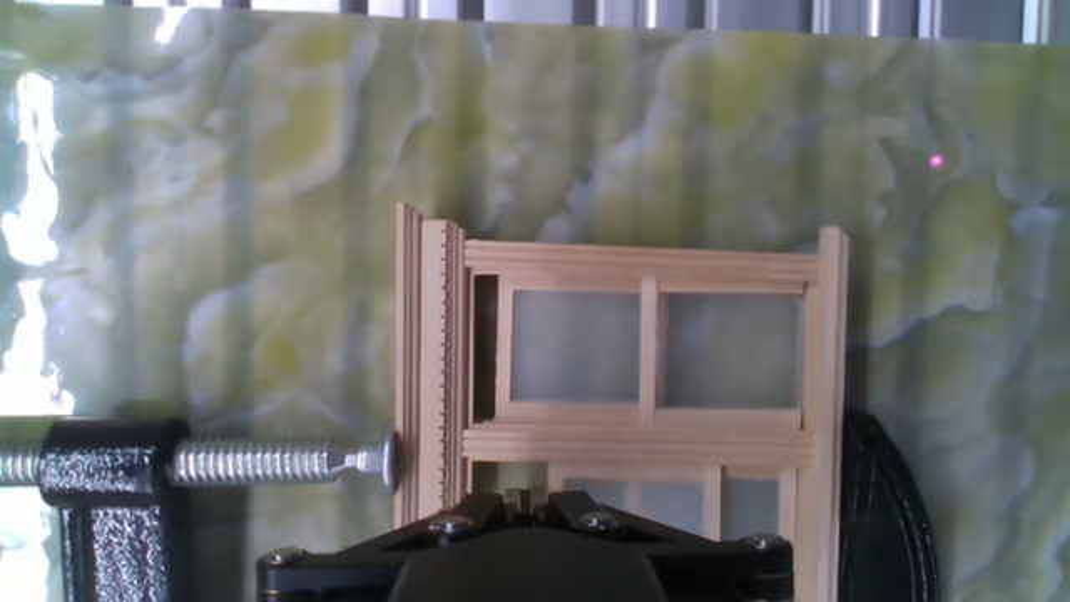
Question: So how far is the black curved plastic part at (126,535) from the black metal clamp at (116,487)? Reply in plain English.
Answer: It's about 18 millimeters.

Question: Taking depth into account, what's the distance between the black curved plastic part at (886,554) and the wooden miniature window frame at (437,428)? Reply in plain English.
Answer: Around 156 millimeters, point to point.

